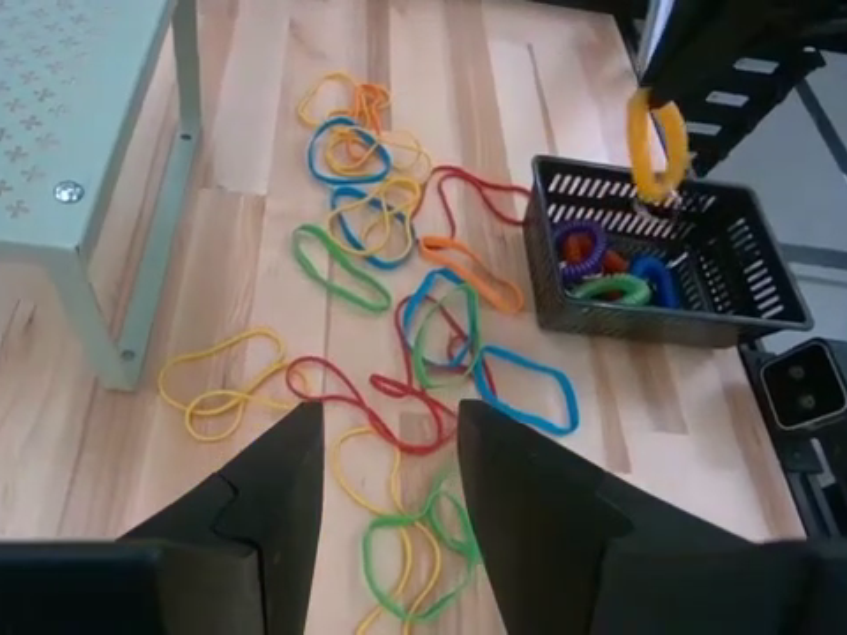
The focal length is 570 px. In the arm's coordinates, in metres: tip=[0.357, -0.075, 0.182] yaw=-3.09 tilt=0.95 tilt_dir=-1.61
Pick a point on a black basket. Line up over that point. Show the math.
Black basket: at (706, 231)
Where the gripper would land: (316, 588)
Offset right in the picture ≈ 0.262 m
Offset up in the picture ≈ 0.225 m
Picture right, in the arm's axes = (cos(yaw), sin(yaw)) = (cos(-3.09), sin(-3.09)) = (-0.999, -0.052)
Picture up, in the arm's axes = (-sin(yaw), cos(yaw)) = (0.052, -0.999)
Move = offset right × picture right + offset up × picture up = 0.262 × (-0.999, -0.052) + 0.225 × (0.052, -0.999) = (-0.250, -0.238) m
New position = tip + move = (0.357, -0.075) + (-0.250, -0.238) = (0.107, -0.313) m
Length of the move = √((-0.250)² + (-0.238)²) = 0.345 m
Lined up already (within 0.02 m)? 0.345 ≥ 0.02, so no
